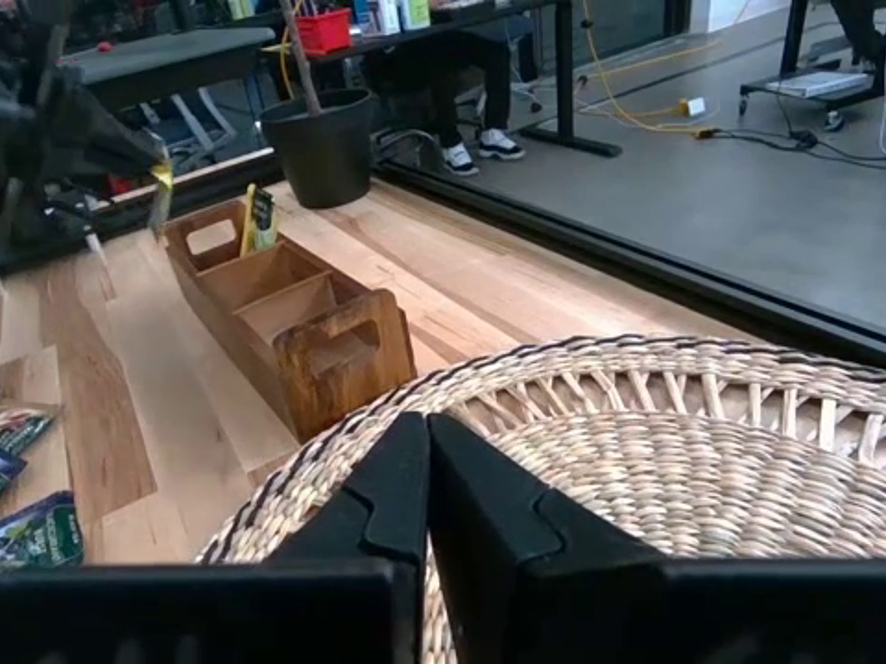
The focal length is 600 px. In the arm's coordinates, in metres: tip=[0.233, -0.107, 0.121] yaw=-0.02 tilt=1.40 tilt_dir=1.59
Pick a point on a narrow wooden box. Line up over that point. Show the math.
Narrow wooden box: pixel (311, 331)
Going straight down, the gripper lands: below the image
Offset right in the image ≈ -0.063 m
Offset up in the image ≈ 0.186 m
Image right, in the arm's axes = (cos(yaw), sin(yaw)) = (cos(-0.02), sin(-0.02)) = (1.000, -0.020)
Image up, in the arm's axes = (-sin(yaw), cos(yaw)) = (0.020, 1.000)
Move = offset right · image right + offset up · image up = -0.063 · (1.000, -0.020) + 0.186 · (0.020, 1.000) = (-0.059, 0.187) m
Goal = tip + move = (0.233, -0.107) + (-0.059, 0.187) = (0.174, 0.080) m
Distance to move = √((-0.059)² + 0.187²) = 0.196 m
Lined up to begin with (within 0.02 m)? 0.196 ≥ 0.02, so no
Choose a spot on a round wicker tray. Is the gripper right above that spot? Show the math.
Round wicker tray: pixel (748, 449)
Going straight down, the gripper lands: below the image
Offset right in the image ≈ 0.127 m
Offset up in the image ≈ 0.114 m
Image right, in the arm's axes = (cos(yaw), sin(yaw)) = (cos(-0.02), sin(-0.02)) = (1.000, -0.020)
Image up, in the arm's axes = (-sin(yaw), cos(yaw)) = (0.020, 1.000)
Move = offset right · image right + offset up · image up = 0.127 · (1.000, -0.020) + 0.114 · (0.020, 1.000) = (0.129, 0.111) m
Goal = tip + move = (0.233, -0.107) + (0.129, 0.111) = (0.362, 0.004) m
Distance to move = √(0.129² + 0.111²) = 0.170 m
Lined up (within 0.02 m)? 0.170 ≥ 0.02, so no
